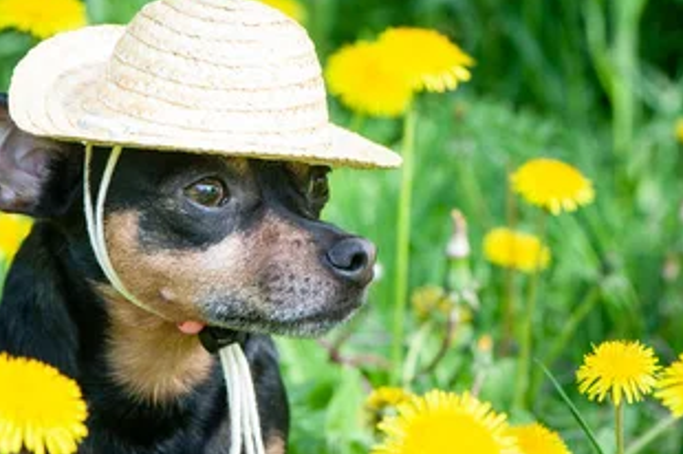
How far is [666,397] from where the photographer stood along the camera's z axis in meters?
1.91

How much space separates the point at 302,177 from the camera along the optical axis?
2358 mm

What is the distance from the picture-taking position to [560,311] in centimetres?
387

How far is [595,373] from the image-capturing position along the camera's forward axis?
190cm

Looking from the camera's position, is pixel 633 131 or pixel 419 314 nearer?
pixel 419 314

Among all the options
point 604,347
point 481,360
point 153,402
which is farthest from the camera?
point 481,360

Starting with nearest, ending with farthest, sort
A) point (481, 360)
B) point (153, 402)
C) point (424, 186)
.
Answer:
point (153, 402)
point (481, 360)
point (424, 186)

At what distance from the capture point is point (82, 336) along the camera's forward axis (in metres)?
2.38

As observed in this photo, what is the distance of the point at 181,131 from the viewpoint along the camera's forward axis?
6.80 feet

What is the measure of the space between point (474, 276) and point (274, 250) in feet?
5.24

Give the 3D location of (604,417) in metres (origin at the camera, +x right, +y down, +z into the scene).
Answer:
(0.52, 0.37, 3.44)

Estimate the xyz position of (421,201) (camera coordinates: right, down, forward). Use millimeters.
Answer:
(187, -59, 4081)

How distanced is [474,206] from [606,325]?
386 mm

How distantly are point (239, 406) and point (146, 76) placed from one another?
44 cm

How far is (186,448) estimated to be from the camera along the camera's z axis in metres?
2.39

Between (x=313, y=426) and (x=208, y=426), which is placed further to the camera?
(x=313, y=426)

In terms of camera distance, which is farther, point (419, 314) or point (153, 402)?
point (419, 314)

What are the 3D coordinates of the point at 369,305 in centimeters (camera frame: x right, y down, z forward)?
(6, 17, 371)

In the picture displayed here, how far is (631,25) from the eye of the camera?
15.2 feet

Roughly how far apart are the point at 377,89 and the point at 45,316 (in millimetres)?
810

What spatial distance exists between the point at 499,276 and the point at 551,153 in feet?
2.25

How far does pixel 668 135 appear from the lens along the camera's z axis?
4.61 metres

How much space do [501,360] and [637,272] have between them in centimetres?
70
